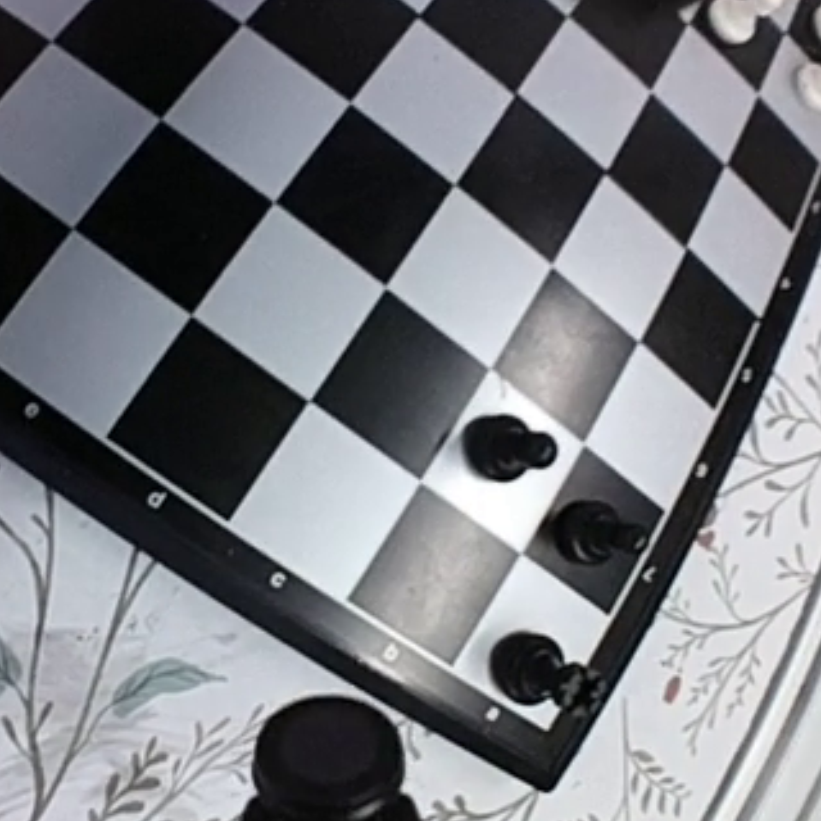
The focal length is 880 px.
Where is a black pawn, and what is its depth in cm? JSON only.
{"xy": [501, 447], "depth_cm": 19.5}
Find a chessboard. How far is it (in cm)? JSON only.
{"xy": [193, 121], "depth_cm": 18.7}
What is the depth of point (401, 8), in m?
0.20
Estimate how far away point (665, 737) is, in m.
0.23
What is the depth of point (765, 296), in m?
0.23
